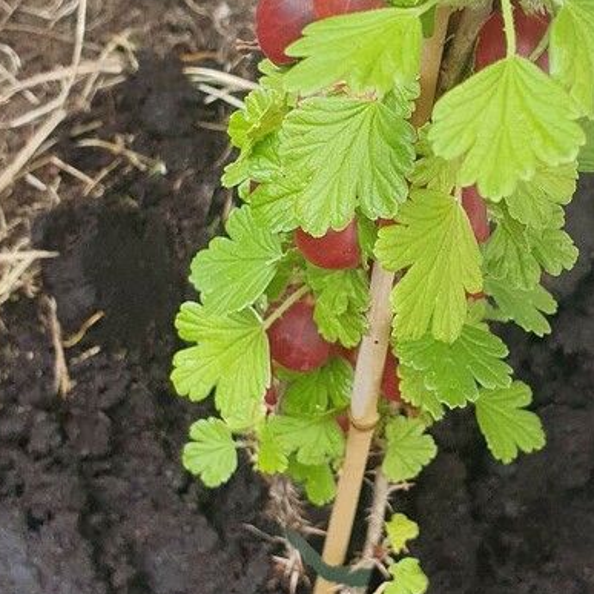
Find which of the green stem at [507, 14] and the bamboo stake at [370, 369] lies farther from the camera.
bamboo stake
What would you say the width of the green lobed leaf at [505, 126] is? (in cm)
4
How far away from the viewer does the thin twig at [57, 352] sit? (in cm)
84
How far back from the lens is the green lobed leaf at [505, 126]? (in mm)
467
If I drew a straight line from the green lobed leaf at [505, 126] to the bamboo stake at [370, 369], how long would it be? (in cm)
20
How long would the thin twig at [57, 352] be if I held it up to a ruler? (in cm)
5
